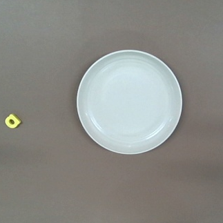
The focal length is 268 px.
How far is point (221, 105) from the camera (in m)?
0.531
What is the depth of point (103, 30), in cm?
48.7
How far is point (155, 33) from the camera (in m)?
0.490
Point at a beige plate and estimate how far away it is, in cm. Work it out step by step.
Location: (129, 102)
Endpoints: (77, 102), (182, 102)
Size in the image = 182 - 77 = 105 px
Physical size ≈ 19.9 cm
Distance from the camera = focal length · physical size / size in the image = 268 · 19.9 / 105 = 50.8 cm
